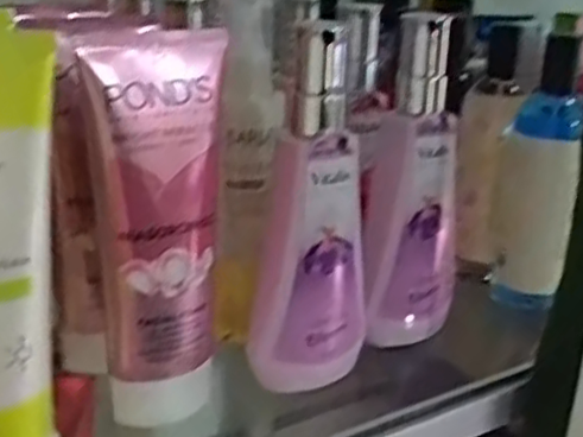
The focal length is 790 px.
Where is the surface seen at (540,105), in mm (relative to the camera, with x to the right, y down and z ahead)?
(133, -60, 416)

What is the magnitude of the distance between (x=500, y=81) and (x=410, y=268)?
0.447 feet

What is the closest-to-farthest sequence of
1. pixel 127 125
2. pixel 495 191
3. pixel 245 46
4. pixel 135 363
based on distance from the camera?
pixel 127 125, pixel 135 363, pixel 245 46, pixel 495 191

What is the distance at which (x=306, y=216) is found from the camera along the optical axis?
1.059 ft

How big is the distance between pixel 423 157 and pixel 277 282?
3.60 inches

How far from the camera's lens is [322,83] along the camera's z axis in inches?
12.47

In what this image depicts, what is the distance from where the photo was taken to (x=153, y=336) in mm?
316

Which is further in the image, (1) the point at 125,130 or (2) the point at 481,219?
(2) the point at 481,219

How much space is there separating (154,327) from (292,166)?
84 millimetres

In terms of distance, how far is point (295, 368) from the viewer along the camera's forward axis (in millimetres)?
342

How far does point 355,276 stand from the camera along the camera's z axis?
13.70 inches

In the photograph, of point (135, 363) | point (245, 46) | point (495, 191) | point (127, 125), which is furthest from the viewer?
point (495, 191)

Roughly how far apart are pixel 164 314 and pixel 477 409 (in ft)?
0.50

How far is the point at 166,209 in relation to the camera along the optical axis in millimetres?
324

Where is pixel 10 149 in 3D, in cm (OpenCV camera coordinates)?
(-8.7, -2.1, 24.5)

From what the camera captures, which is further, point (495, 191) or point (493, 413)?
point (495, 191)

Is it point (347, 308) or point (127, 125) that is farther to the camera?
point (347, 308)

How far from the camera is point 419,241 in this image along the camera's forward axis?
0.38 metres

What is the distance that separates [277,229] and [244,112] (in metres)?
0.07

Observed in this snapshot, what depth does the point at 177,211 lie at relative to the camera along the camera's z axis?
1.055ft

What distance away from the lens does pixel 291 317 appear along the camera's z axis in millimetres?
335

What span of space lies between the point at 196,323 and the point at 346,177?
0.286 feet

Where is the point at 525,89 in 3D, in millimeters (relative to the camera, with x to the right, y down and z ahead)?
(129, -71, 430)
